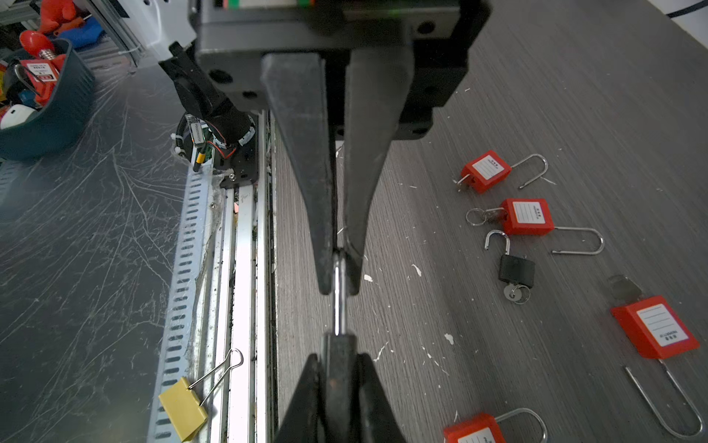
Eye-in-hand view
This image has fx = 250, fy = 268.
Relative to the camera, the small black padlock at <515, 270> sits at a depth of 28 centimetres.
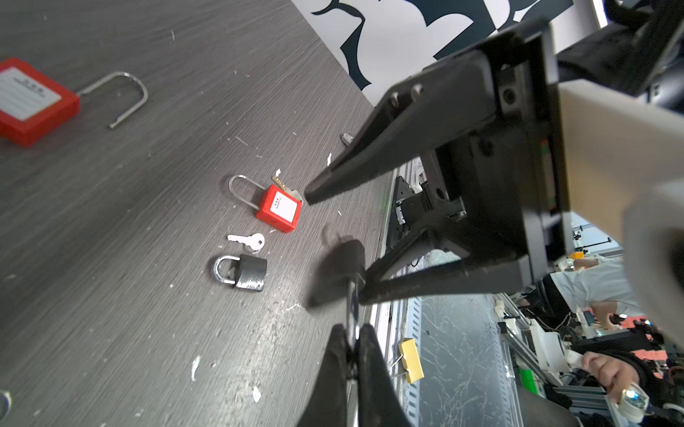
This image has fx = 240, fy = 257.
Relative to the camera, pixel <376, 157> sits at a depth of 10 centimetres.
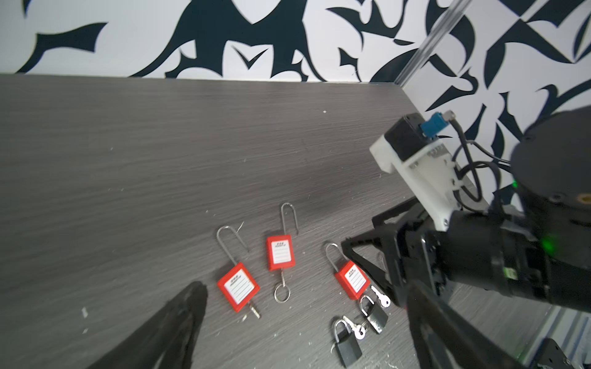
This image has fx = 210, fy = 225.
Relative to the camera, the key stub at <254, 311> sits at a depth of 28 centimetres.
